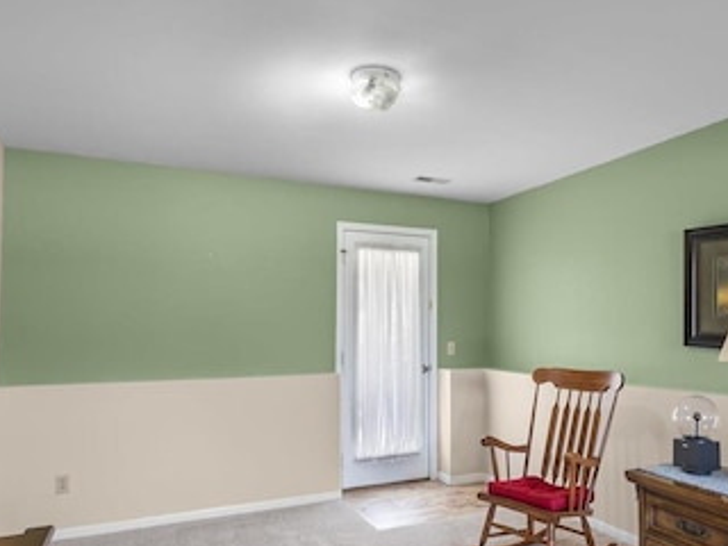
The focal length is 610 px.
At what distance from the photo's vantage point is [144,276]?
165 inches

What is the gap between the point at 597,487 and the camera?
3.66 m

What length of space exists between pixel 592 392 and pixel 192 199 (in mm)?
2889

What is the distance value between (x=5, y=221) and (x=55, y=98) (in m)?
1.16

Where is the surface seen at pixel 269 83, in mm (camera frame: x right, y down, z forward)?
(-393, -816, 2850)

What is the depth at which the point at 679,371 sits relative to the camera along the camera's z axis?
3187 mm

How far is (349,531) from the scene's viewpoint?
3715mm

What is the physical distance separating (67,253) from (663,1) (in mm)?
3535

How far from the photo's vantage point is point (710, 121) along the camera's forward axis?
3.11 meters

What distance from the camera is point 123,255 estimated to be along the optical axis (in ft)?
13.6

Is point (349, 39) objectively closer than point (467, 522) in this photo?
Yes

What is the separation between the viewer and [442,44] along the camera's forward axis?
2.43 meters

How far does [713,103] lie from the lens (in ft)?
9.39

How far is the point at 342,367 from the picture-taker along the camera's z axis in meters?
4.66

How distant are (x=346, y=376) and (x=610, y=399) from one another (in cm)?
203

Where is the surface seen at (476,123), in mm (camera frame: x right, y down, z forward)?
(616, -773, 3289)

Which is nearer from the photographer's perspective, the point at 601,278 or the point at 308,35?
the point at 308,35

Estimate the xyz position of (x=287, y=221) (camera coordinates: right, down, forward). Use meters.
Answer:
(-0.52, -0.35, 4.58)

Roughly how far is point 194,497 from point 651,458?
2928 millimetres

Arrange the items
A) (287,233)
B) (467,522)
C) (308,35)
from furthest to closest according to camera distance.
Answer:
(287,233), (467,522), (308,35)

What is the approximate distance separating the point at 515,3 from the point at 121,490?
357 centimetres

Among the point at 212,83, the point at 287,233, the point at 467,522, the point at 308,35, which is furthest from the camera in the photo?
the point at 287,233
